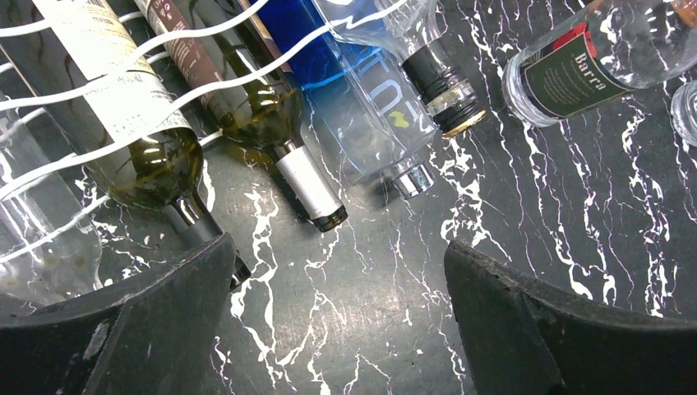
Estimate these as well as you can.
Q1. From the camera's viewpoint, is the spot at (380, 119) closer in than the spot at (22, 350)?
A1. no

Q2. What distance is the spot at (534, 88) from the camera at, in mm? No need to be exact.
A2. I'd estimate 354 millimetres.

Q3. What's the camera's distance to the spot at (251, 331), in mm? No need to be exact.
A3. It's 306 millimetres away.

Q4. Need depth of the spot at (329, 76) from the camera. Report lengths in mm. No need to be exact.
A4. That's 291 millimetres.

